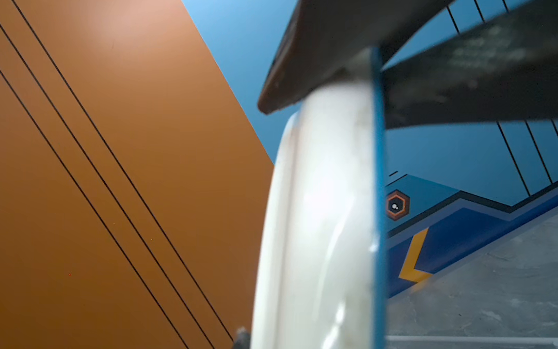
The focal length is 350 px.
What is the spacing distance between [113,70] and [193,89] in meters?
0.116

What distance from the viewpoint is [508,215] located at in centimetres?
54.9

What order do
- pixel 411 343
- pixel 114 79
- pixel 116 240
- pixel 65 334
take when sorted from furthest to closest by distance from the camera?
pixel 65 334 > pixel 116 240 > pixel 114 79 > pixel 411 343

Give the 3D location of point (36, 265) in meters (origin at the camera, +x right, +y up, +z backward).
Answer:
(-0.388, -0.135, -0.570)

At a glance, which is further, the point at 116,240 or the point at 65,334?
the point at 65,334

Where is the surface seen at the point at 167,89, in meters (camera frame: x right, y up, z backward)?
(-0.163, 0.117, -0.504)

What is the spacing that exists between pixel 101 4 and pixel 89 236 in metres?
0.328

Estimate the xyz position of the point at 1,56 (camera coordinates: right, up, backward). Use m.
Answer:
(-0.397, 0.159, -0.493)

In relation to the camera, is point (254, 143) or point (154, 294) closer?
point (254, 143)

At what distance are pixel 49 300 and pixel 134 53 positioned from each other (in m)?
0.403

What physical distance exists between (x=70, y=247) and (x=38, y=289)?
91 mm

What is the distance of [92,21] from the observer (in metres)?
0.482

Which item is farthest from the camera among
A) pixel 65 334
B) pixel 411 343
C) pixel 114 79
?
pixel 65 334

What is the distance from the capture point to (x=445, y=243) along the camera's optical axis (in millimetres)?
560

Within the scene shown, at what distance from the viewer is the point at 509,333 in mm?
397

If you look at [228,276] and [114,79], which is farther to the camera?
[228,276]

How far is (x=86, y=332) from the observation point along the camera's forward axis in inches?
23.60

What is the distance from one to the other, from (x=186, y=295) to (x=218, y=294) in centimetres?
5.3

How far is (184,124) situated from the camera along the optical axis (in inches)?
20.34

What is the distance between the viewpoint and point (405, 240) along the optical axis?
0.559m

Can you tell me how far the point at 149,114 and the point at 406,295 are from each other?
468 millimetres

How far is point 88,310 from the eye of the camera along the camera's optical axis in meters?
0.589

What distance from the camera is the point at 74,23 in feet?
1.583
